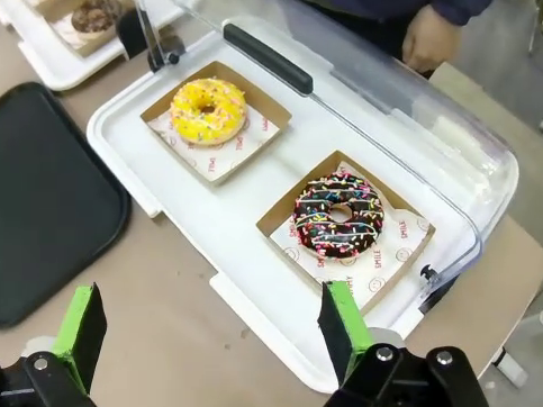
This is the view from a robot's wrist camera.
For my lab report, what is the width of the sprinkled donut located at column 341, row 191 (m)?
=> Maybe 0.090 metres.
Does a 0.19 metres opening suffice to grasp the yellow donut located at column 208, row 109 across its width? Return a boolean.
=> true
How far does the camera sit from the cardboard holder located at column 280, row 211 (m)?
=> It's about 0.427 metres away.
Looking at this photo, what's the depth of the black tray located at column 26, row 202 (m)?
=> 0.490 metres from the camera.
